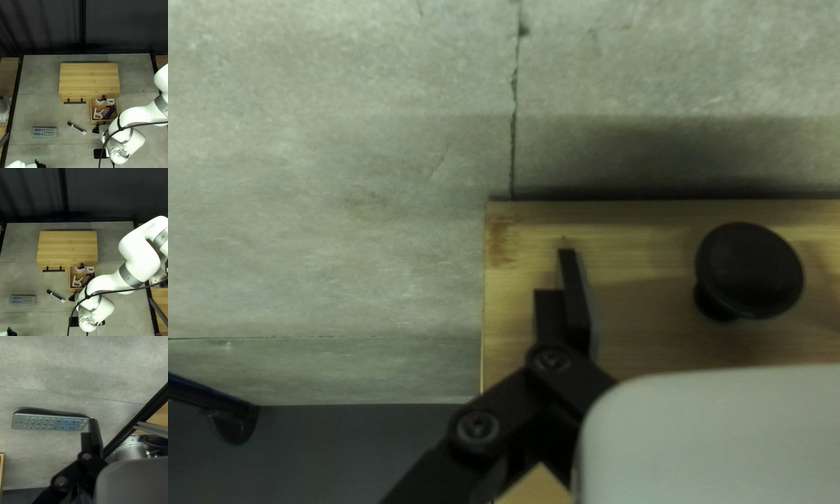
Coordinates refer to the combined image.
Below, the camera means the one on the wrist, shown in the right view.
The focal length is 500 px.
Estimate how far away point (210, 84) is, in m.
0.137
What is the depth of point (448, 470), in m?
0.091
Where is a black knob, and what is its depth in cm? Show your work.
Position in the image: (749, 271)
Endpoints: (695, 272), (804, 272)
Apparent size = 804 - 695 = 109 px
Physical size ≈ 3.2 cm
Depth = focal length · physical size / apparent size = 500 · 3.2 / 109 = 14.7 cm
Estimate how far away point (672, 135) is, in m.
0.159
